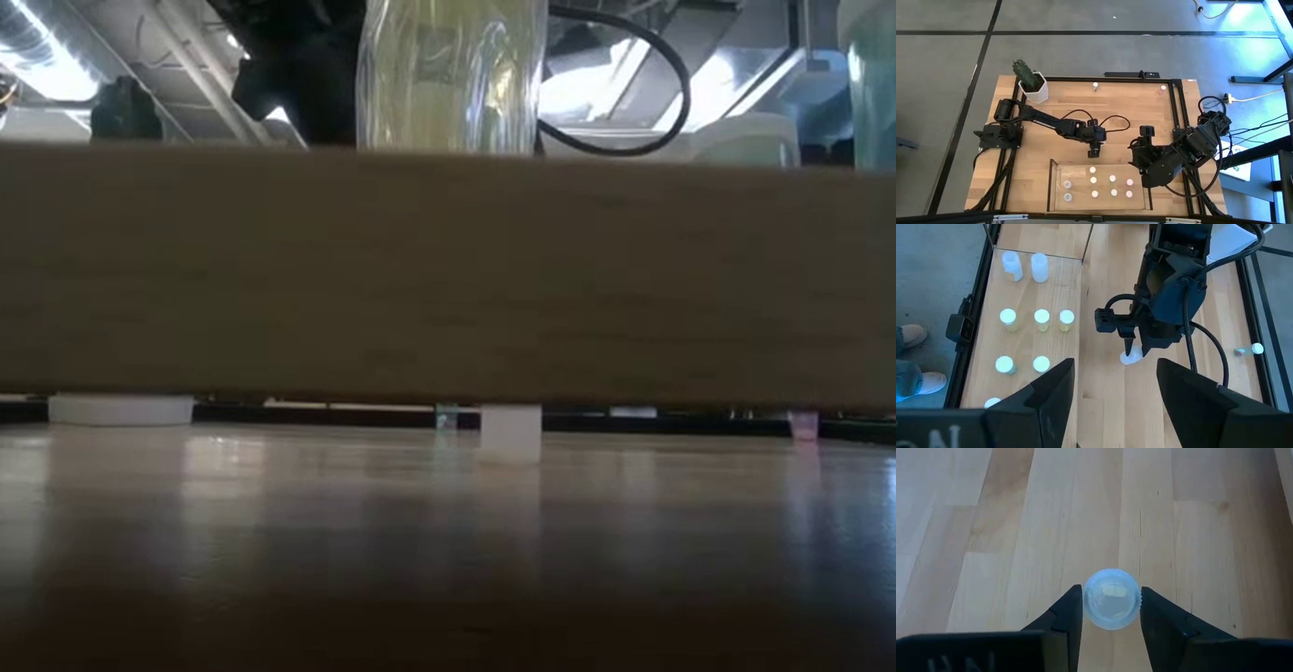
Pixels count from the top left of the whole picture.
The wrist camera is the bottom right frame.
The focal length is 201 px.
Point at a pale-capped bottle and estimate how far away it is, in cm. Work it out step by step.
Location: (1112, 599)
Edges: (1112, 568), (1112, 630)
Span in the image = 630 - 568 = 62 px
Actual span ~ 3.1 cm
Distance from the camera = focal length * actual span / span in the image = 201 * 3.1 / 62 = 10.1 cm
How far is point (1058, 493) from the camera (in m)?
0.194
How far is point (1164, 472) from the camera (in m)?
0.190
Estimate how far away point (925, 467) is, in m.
0.218
